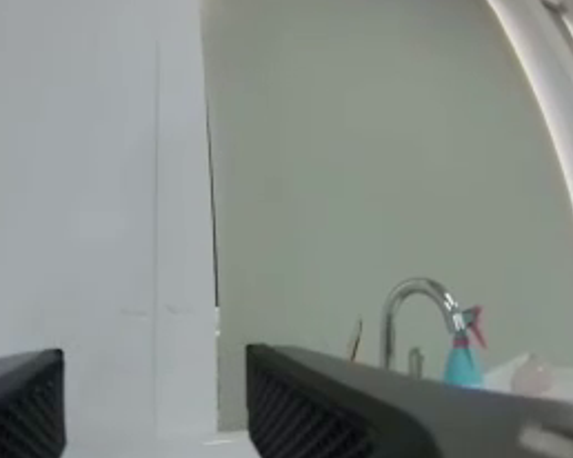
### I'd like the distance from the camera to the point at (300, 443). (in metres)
Depth: 0.081 metres.

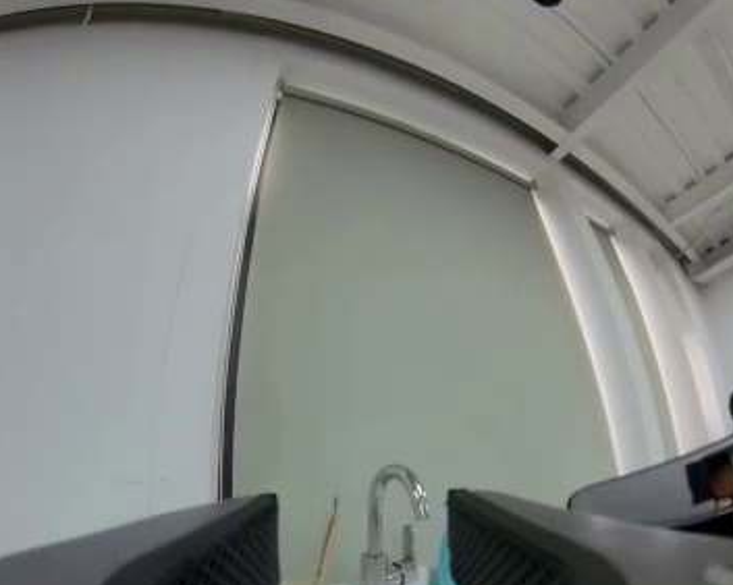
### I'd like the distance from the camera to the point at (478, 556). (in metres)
Depth: 0.066 metres.

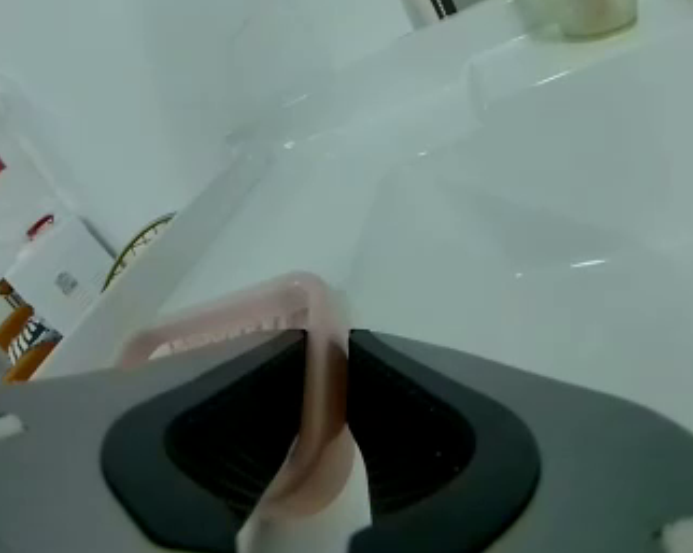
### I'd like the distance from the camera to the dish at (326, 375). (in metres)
Depth: 0.110 metres.

